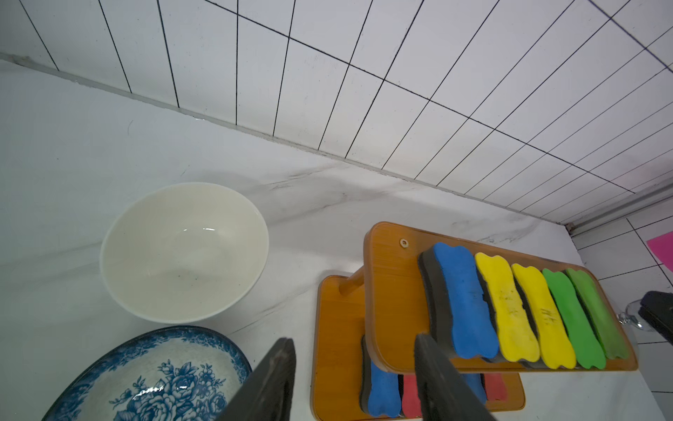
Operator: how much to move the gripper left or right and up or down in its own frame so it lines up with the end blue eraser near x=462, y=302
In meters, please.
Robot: Move the gripper 0.074m right and 0.031m down.
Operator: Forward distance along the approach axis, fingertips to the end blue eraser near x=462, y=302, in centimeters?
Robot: 5.1cm.
